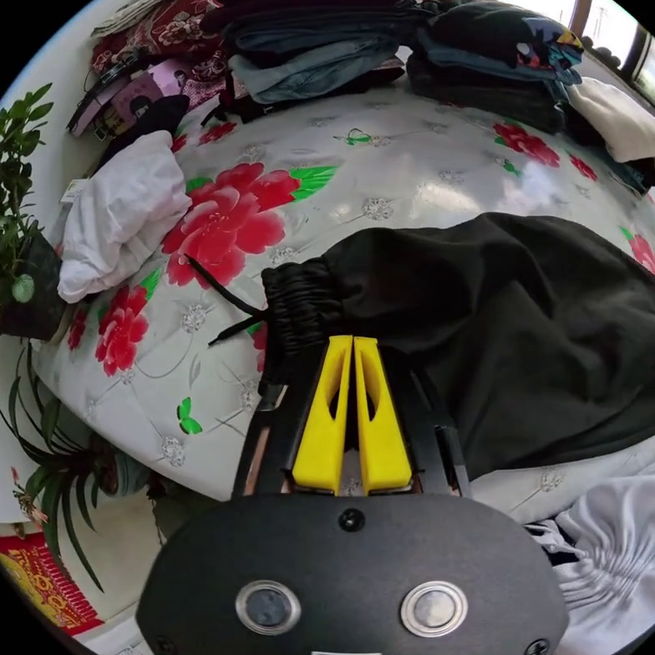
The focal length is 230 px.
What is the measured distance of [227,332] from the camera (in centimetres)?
21.6

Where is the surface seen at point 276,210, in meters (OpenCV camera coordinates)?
(-0.060, -0.133, 0.250)

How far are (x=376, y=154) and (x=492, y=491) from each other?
15.82 inches

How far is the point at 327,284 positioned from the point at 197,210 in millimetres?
247

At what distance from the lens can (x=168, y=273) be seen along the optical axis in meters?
0.257

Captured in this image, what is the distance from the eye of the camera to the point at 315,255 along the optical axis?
0.227 meters

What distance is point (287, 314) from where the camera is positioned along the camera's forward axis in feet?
0.550

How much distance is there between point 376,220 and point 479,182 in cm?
16.0

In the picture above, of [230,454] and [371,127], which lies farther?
[371,127]

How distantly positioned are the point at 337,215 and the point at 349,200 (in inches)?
1.06

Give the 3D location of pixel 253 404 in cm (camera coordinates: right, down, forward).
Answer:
(-6.4, 6.5, 19.1)

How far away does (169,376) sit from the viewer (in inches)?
8.47

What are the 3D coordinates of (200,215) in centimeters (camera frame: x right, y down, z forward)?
(-17.2, -14.9, 27.3)

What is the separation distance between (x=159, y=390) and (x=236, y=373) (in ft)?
0.332

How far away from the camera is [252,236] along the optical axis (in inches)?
9.67

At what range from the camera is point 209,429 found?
0.191 m

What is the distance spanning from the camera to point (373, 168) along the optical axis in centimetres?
25.2

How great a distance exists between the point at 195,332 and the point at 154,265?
0.139 meters

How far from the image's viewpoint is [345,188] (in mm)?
247

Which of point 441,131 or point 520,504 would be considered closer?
point 520,504

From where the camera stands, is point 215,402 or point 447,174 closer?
point 215,402
